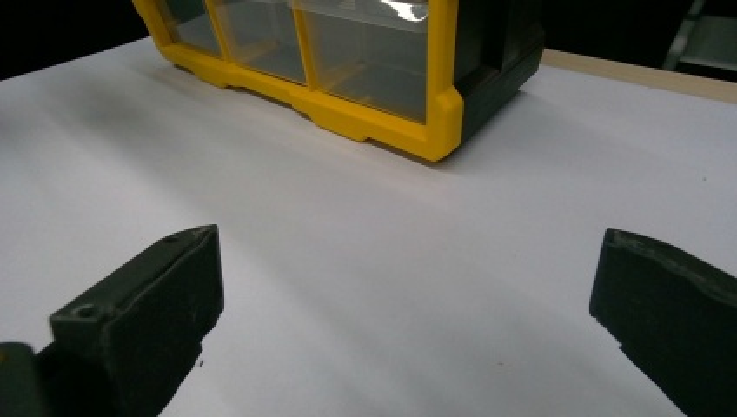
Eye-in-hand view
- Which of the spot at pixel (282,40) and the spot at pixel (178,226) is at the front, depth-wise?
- I'd say the spot at pixel (178,226).
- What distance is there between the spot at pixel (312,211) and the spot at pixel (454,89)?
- It's about 0.117 m.
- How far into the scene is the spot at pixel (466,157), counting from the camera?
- 0.273 m.
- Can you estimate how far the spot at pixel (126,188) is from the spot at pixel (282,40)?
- ~0.168 m
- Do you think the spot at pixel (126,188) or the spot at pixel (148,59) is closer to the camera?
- That would be the spot at pixel (126,188).
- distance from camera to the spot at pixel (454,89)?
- Close to 0.230 m.
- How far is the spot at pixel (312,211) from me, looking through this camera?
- 0.244 m or so.
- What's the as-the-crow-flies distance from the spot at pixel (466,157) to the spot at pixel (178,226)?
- I get 0.202 m.
